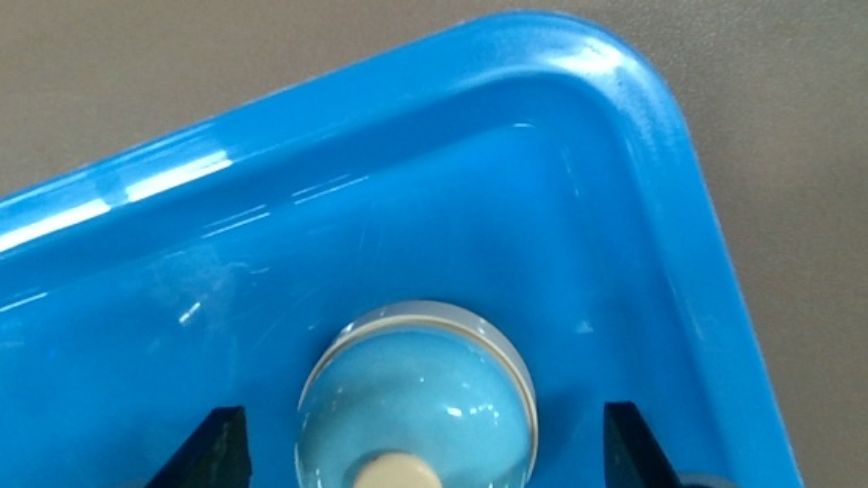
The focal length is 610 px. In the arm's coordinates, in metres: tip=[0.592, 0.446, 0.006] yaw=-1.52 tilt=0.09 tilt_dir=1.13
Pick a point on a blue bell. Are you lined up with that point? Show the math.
Blue bell: at (419, 426)
Going straight down, the gripper lands at: (425, 415)
Error right in the image: about 0.003 m
Error up in the image: about 0.010 m
Image right, in the arm's axes = (cos(yaw), sin(yaw)) = (cos(-1.52), sin(-1.52)) = (0.051, -0.999)
Image up, in the arm's axes = (-sin(yaw), cos(yaw)) = (0.999, 0.051)
Move = error right * image right + error up * image up = 0.003 * (0.051, -0.999) + 0.010 * (0.999, 0.051) = (0.010, -0.002) m
Goal = tip + move = (0.592, 0.446) + (0.010, -0.002) = (0.602, 0.444) m
Length of the move = sqrt(0.010^2 + (-0.002)^2) = 0.010 m
Lined up (within 0.02 m)? 0.010 < 0.02, so yes
